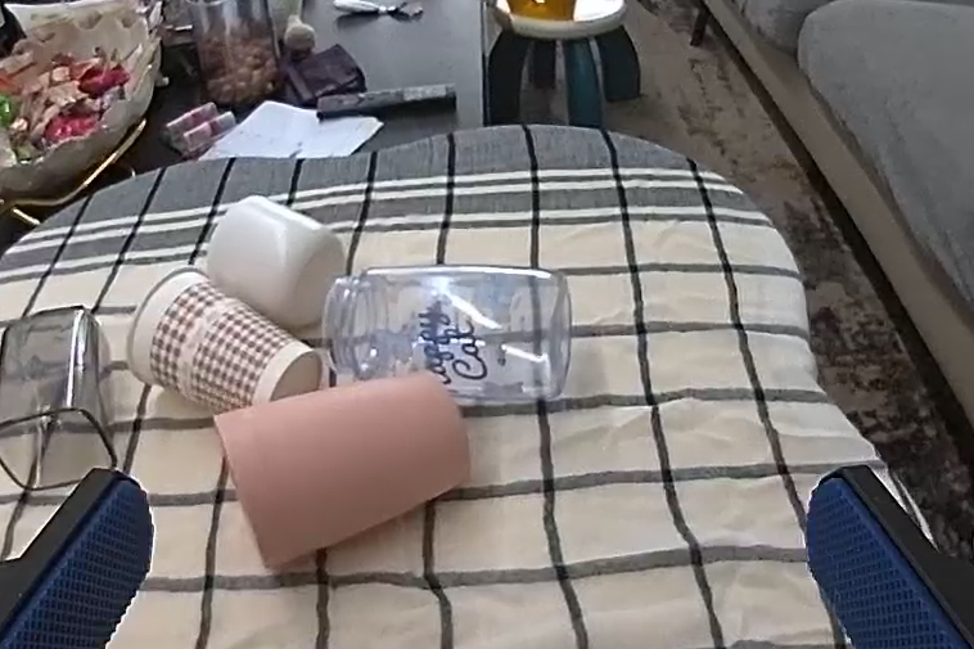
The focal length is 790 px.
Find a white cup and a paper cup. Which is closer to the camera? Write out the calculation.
White cup: pixel (276, 261), depth ~ 45.0 cm
Paper cup: pixel (327, 464), depth ~ 32.7 cm
Compare the depths: 32.7 < 45.0
Closer to the camera: paper cup
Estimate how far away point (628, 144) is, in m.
0.615
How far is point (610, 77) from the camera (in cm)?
164.7
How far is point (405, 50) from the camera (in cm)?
101.4
